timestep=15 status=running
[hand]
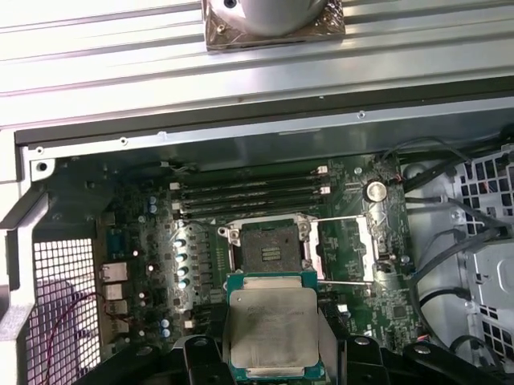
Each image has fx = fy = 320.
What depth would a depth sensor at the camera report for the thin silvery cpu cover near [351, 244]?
Approximately 323 millimeters

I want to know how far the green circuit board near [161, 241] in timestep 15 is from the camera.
Approximately 327 millimeters

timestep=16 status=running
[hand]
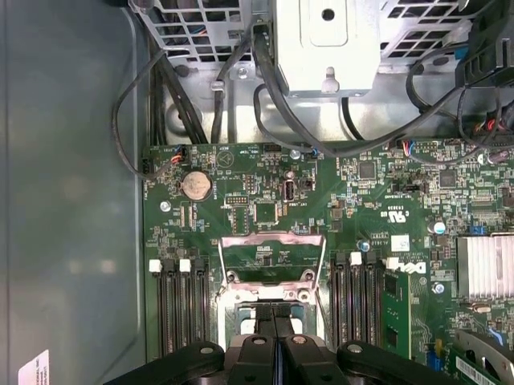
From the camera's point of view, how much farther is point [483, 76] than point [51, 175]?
Approximately 31 millimeters

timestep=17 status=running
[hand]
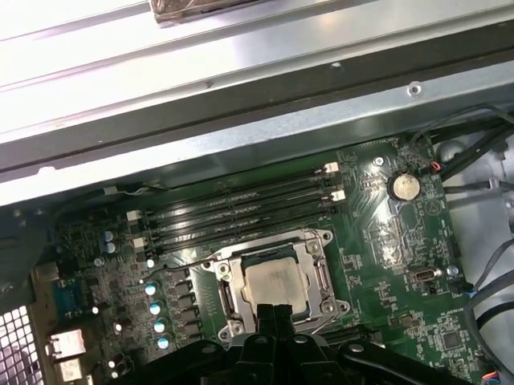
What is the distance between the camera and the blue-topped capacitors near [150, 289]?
Approximately 237 millimeters

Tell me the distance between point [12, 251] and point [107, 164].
Approximately 125 millimeters

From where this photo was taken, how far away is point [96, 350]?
Approximately 238 millimeters

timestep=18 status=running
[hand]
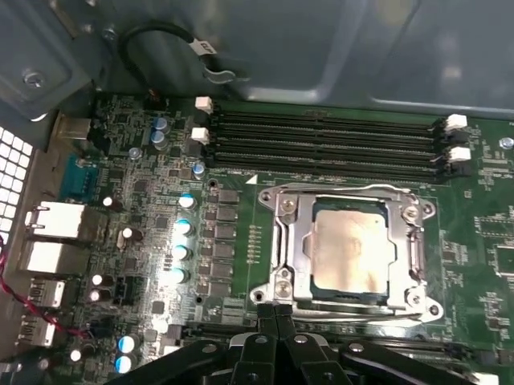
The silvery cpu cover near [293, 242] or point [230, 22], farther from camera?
The silvery cpu cover near [293, 242]

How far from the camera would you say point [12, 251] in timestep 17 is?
Approximately 175 millimeters

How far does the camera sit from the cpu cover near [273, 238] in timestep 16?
Approximately 225 millimeters

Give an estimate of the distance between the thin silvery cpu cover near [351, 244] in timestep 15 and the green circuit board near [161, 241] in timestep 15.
Approximately 194 millimeters

